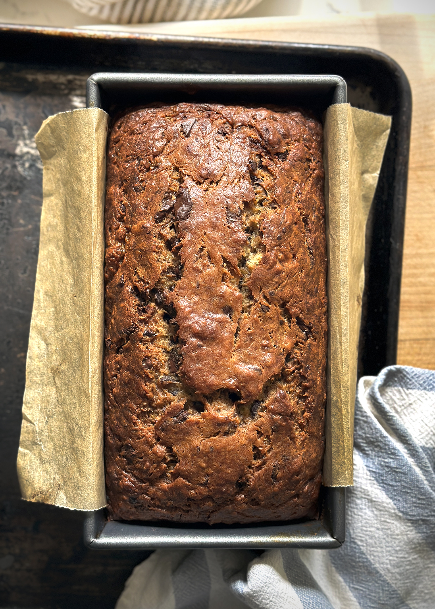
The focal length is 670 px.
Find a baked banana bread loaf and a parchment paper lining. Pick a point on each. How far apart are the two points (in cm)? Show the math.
Baked banana bread loaf: pixel (214, 313), depth ≈ 32.2 cm
Parchment paper lining: pixel (81, 302), depth ≈ 34.4 cm
Gap across the image ≈ 6.8 cm
Depth gap = 34.4 - 32.2 = 2.2 cm
Straight-line distance = sqrt(gap across the image^2 + depth gap^2) = sqrt(6.8^2 + 2.2^2) = 7.1 cm
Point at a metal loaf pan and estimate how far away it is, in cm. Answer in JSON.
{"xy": [219, 90], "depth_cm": 34.3}
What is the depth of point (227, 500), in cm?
33.2
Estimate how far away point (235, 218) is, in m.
0.33
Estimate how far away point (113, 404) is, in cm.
34.0
